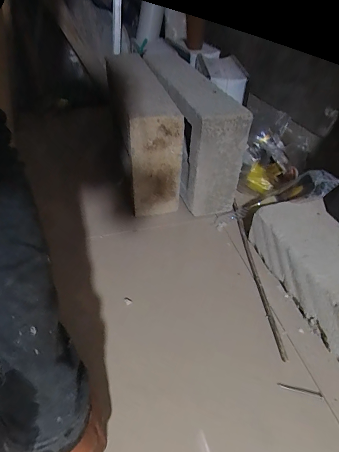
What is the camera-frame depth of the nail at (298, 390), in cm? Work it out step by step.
Edges: (277, 384), (322, 395)
True size parallel to the image plane ≈ 5.4 cm
Apparent size = √((322 − 277)² + (395 − 384)²) = 46 px
Focal length ≈ 290 px
Distance = focal length × true size / apparent size = 290 × 5.4 / 46 = 34.0 cm
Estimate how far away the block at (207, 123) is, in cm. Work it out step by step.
Edges: (163, 42), (210, 214)
True size parallel to the image plane ≈ 38.9 cm
Apparent size = √((210 − 163)² + (214 − 42)²) = 178 px
Distance = focal length × true size / apparent size = 290 × 38.9 / 178 = 63.4 cm
